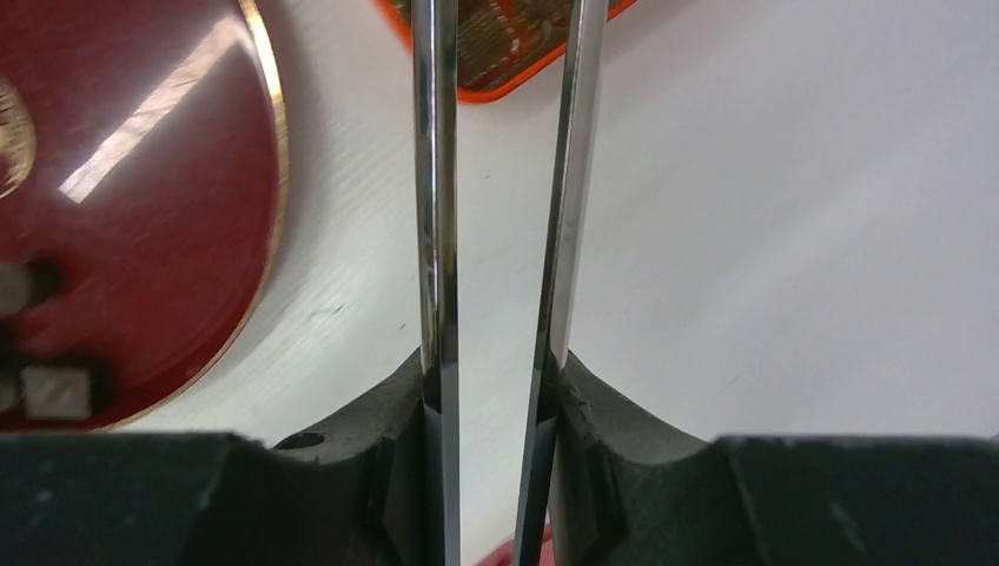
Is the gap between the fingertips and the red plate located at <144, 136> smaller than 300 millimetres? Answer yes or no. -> Yes.
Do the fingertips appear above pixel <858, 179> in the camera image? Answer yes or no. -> No.
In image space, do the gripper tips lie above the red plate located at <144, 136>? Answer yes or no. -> No.
